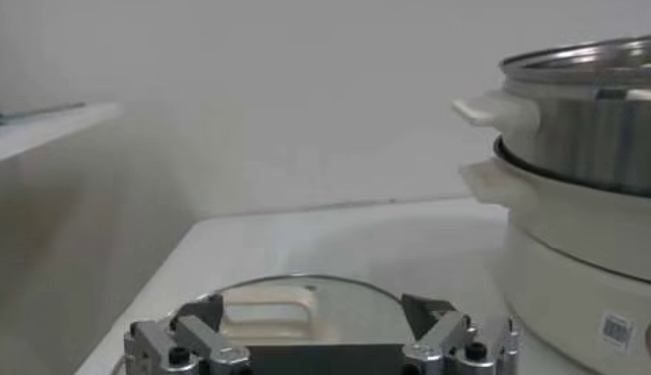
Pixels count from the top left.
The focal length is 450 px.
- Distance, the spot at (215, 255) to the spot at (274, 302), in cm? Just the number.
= 25.9
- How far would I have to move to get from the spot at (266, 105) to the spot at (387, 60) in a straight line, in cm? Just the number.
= 18.9
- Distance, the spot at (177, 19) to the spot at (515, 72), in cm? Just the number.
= 49.0
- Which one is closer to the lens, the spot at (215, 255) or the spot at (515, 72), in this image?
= spot at (515, 72)
